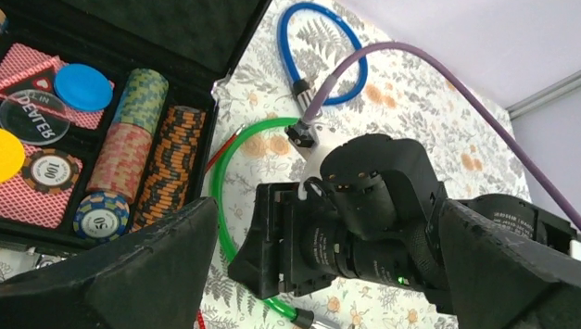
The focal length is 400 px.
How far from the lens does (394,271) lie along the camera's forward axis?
10.93 inches

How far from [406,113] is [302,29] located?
0.248 metres

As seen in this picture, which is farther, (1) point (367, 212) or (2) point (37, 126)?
(2) point (37, 126)

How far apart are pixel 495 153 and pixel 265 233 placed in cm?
73.0

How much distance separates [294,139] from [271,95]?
211mm

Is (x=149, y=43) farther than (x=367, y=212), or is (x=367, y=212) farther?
(x=149, y=43)

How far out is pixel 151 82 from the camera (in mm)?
413

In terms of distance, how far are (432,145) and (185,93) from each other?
0.485 meters

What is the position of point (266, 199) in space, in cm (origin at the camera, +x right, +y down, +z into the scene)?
(-1.9, 3.0, 34.6)

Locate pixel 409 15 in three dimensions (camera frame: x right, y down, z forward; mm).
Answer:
(240, -302, 777)

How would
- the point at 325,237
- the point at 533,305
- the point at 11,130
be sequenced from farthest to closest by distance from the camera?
the point at 11,130 → the point at 325,237 → the point at 533,305

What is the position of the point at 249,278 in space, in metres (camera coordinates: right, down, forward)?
(-0.037, 0.105, 0.377)

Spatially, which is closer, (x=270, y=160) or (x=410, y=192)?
(x=410, y=192)

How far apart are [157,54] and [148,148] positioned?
0.109 metres

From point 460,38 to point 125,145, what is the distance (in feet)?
2.375

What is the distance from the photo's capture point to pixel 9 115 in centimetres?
35.6

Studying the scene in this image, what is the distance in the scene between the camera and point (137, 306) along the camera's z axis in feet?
0.304

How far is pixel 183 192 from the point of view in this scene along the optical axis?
400mm

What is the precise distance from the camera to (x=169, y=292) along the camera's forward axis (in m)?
0.110

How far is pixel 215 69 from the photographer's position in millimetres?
463

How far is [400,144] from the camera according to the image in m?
0.247

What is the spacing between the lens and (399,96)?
740mm

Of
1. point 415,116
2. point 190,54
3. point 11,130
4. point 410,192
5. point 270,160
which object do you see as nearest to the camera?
point 410,192
